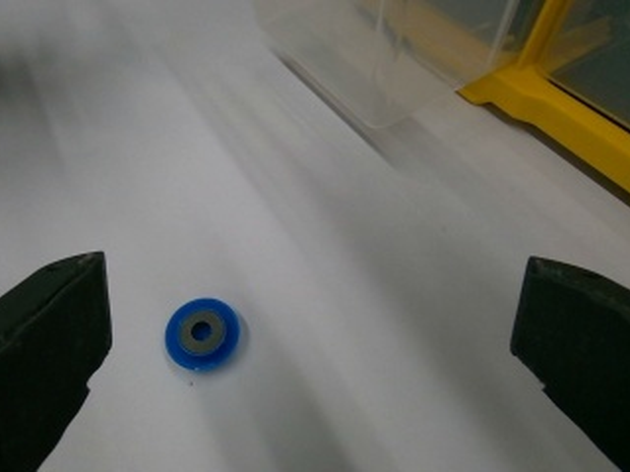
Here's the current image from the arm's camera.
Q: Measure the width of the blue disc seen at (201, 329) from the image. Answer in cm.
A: 2.9
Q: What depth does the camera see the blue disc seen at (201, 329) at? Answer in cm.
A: 17.0
